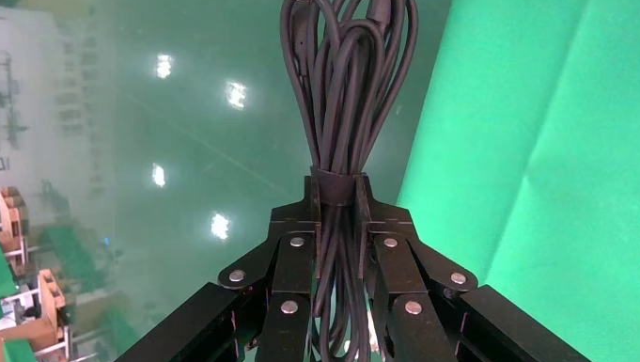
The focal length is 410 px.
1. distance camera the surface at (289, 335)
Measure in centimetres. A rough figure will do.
9
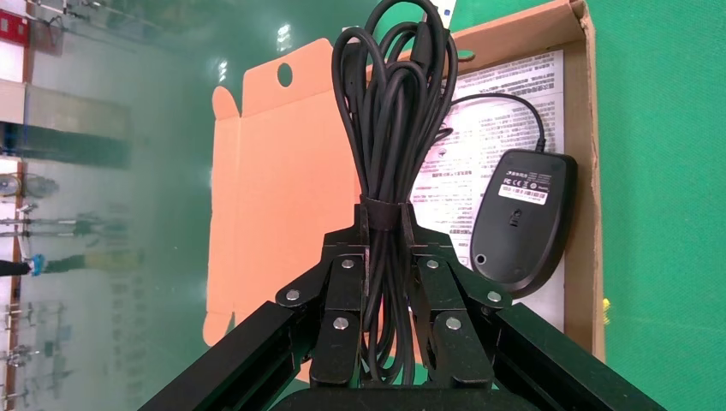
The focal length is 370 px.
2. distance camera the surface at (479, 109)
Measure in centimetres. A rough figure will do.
30
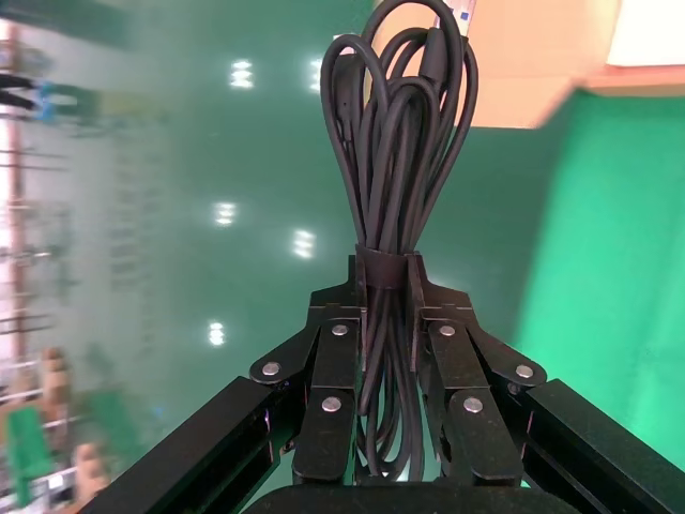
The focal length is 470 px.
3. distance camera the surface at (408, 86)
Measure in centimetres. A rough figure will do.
14
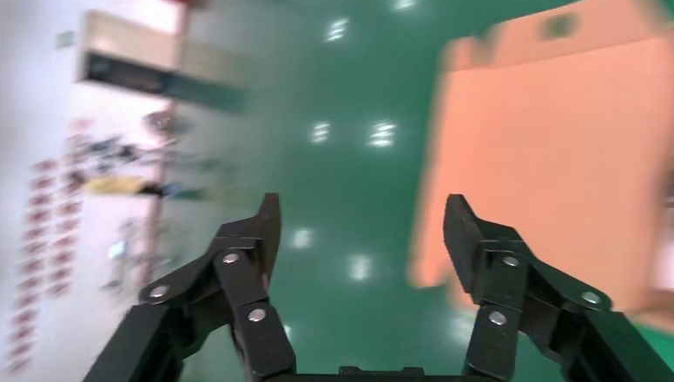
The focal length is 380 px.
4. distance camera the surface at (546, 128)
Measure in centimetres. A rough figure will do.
35
